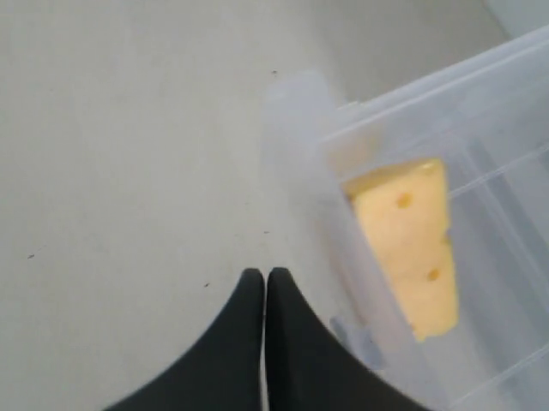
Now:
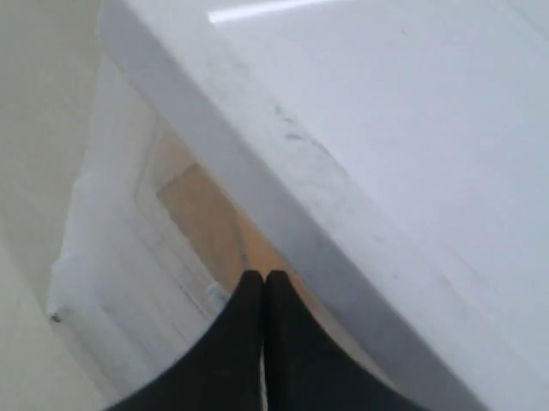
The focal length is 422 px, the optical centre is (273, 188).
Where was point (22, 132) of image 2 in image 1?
[369, 35]
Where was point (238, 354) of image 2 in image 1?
on the gripper
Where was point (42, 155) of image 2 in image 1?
[383, 56]
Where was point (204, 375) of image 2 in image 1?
on the gripper
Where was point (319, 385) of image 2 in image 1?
on the gripper
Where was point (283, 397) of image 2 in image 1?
on the gripper
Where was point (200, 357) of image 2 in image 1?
on the gripper
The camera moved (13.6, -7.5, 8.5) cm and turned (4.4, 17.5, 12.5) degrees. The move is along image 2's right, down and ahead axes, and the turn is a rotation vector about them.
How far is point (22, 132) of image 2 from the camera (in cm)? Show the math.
Same point in image 1: (369, 35)
Lens distortion: small
With the camera's turn undone = (369, 35) rotated by (-4.4, -17.5, -12.5) degrees = (208, 69)
Parallax in x = 208 − 22 = 186 px
Pixels from centre = 208 − 273 = -65 px
Depth = (focal length × move right − pixels from centre × move ahead) ÷ parallax = (422 × 13.6 − (-65) × 8.5) ÷ 186 = (5739.2 − (-552.5)) ÷ 186 = 6291.7 ÷ 186 = 33.8 cm
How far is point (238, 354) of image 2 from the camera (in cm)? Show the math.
Same point in image 1: it moves with the camera, so can't triangulate
Estimated depth ≈ 8.0 cm
